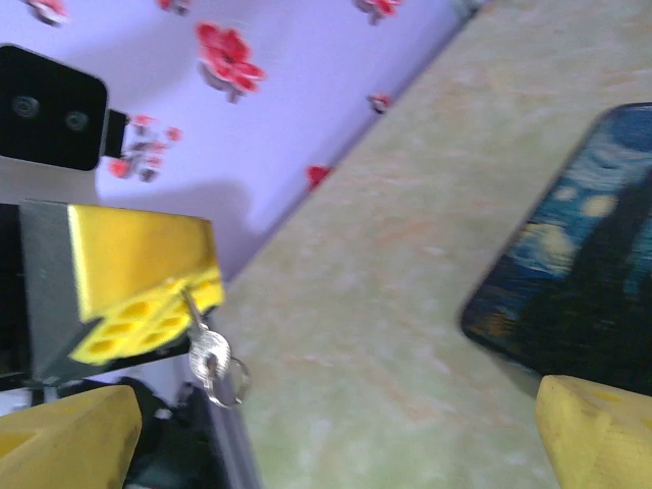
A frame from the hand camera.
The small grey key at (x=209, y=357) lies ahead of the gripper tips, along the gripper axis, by 0.9in.
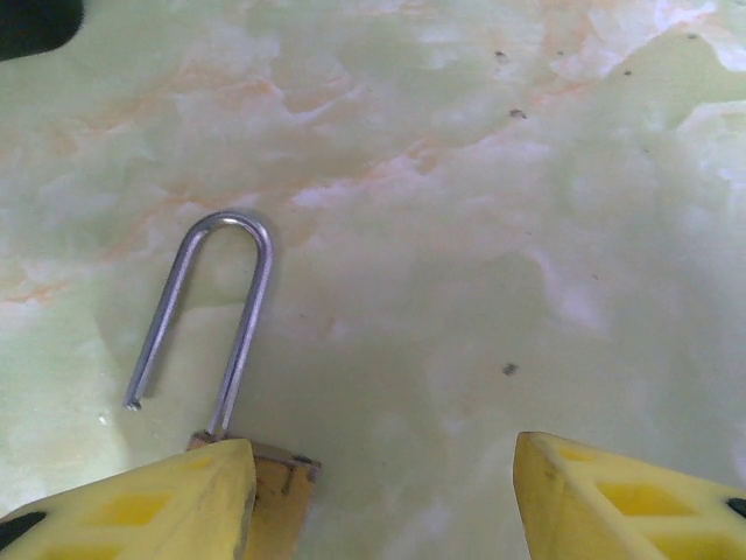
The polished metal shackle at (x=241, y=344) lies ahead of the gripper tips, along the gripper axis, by 1.1in.
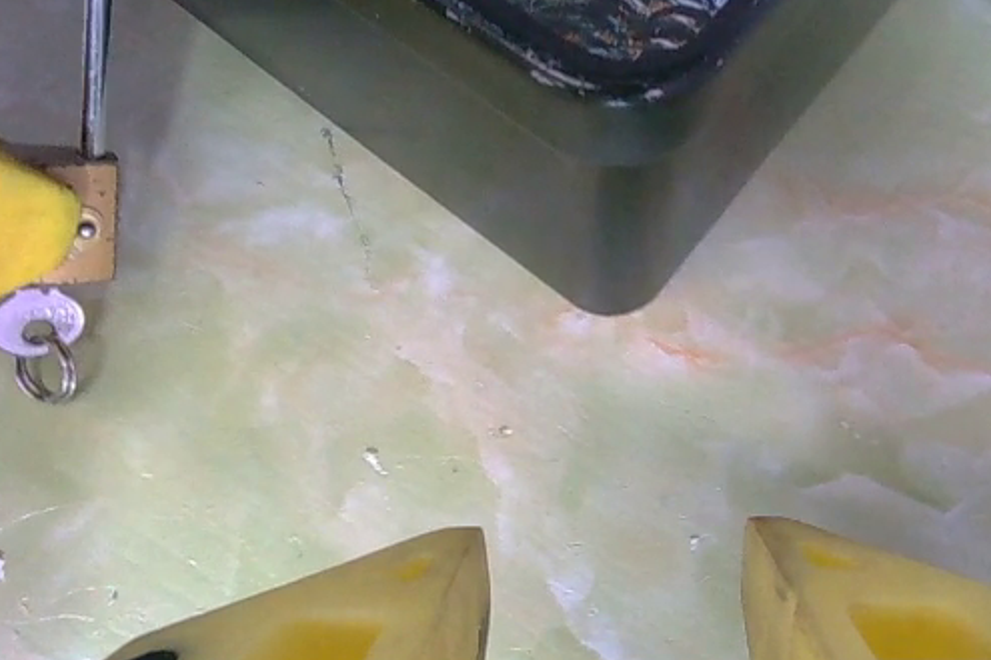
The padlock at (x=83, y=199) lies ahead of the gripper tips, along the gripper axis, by 2.8in.
